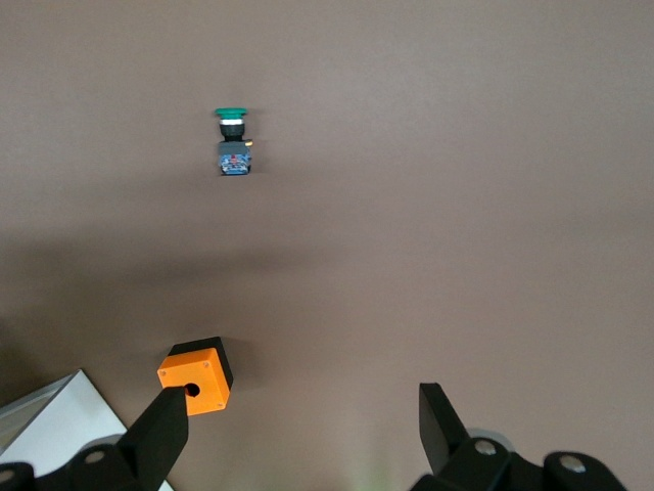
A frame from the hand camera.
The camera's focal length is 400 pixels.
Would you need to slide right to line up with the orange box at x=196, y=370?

No.

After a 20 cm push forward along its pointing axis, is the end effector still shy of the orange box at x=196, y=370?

Yes.

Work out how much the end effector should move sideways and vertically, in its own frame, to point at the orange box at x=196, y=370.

Left: 16.0 cm / down: 14.3 cm.

